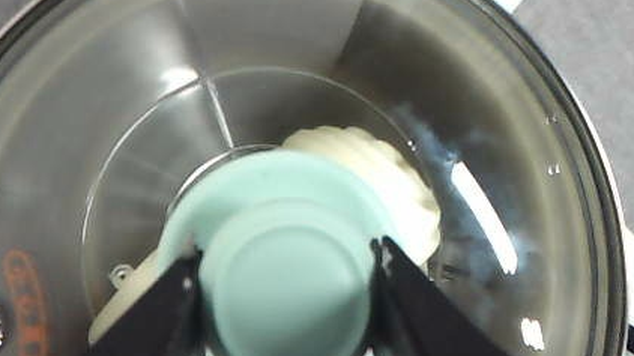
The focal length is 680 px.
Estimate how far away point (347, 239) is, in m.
0.108
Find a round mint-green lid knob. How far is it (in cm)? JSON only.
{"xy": [286, 266], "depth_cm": 10.7}
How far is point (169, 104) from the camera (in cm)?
17.5
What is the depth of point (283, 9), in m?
0.166
